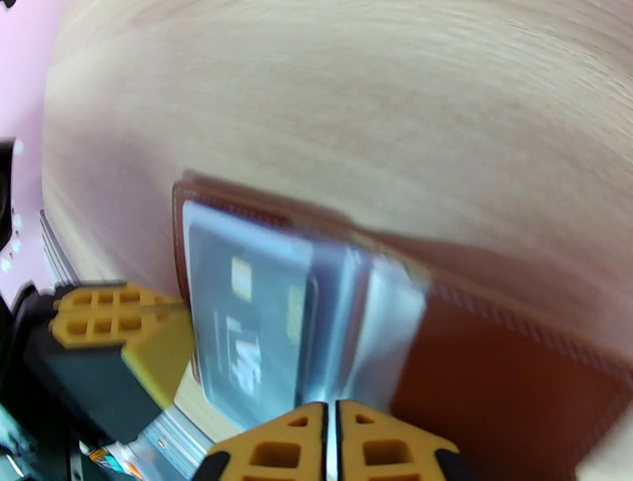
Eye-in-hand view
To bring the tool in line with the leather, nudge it right.
